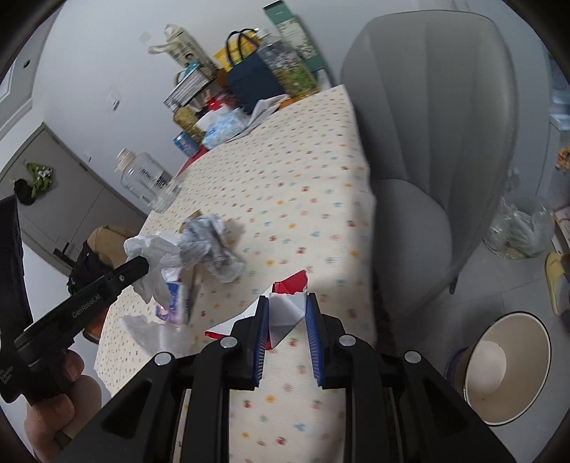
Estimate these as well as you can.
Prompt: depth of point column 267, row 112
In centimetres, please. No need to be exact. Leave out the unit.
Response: 55

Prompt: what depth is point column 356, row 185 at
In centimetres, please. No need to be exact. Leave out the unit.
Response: 24

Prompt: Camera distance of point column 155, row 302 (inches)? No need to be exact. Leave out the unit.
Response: 13

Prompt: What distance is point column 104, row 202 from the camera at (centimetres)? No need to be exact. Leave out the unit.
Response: 140

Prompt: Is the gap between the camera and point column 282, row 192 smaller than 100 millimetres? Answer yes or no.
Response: No

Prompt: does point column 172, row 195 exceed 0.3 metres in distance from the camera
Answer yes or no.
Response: Yes

